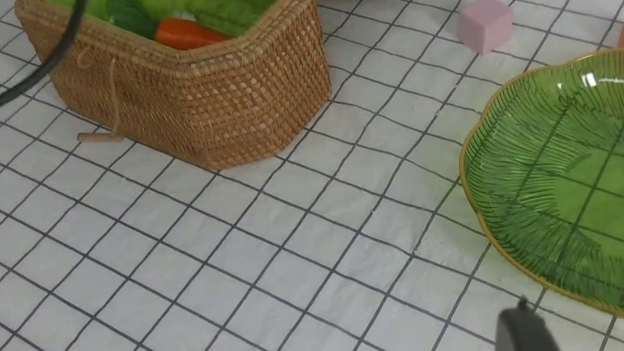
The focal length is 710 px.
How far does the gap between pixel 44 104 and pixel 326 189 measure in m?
0.320

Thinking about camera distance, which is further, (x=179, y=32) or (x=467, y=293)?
(x=179, y=32)

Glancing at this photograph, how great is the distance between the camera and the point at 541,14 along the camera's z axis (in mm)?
697

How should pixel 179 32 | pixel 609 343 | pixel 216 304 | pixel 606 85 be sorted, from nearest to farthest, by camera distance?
pixel 609 343 < pixel 216 304 < pixel 606 85 < pixel 179 32

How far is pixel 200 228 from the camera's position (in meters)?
0.587

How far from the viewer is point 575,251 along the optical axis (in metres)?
0.521

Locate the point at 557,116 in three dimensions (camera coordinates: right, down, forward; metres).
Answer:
(0.204, -0.049, 0.593)

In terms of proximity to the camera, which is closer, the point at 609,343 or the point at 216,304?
the point at 609,343

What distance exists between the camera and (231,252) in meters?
0.567

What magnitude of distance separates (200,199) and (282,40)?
0.506ft

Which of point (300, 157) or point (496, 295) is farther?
point (300, 157)

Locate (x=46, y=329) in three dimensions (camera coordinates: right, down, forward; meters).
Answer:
(-0.204, 0.118, 0.545)

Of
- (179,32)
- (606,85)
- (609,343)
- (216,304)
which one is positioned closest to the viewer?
(609,343)

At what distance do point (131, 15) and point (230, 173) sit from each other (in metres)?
0.206

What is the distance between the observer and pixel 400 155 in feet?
1.990

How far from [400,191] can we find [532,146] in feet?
0.372

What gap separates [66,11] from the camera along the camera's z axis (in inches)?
23.40

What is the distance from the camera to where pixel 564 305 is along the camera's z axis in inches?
19.47

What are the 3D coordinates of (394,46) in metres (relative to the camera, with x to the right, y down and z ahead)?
(0.081, -0.126, 0.700)

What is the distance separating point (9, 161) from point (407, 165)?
37.5 cm

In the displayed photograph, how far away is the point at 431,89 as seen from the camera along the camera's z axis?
0.654m

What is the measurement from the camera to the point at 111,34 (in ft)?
1.854

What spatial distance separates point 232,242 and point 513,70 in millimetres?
302
